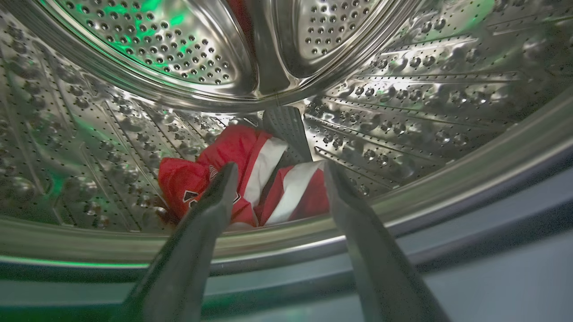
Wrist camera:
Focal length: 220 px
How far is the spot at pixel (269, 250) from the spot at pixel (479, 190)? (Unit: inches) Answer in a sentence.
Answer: Measured in 3D, the distance from the spot at pixel (269, 250) to the spot at pixel (479, 190) is 6 inches.
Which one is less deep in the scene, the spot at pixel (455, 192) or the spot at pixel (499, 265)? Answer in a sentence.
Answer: Weighing the spot at pixel (455, 192) against the spot at pixel (499, 265) for camera distance, the nearer is the spot at pixel (499, 265).
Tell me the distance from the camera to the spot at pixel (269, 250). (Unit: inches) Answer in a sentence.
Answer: Along the camera's viewing axis, the spot at pixel (269, 250) is 6 inches out.
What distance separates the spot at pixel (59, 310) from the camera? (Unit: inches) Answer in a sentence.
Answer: The camera is separated from the spot at pixel (59, 310) by 4 inches.
